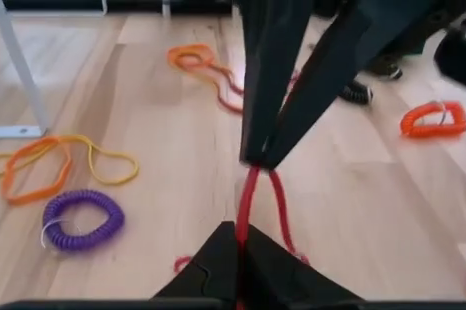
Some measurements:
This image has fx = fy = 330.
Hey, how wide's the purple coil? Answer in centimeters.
5.2 centimeters
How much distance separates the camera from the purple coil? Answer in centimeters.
20.0 centimeters
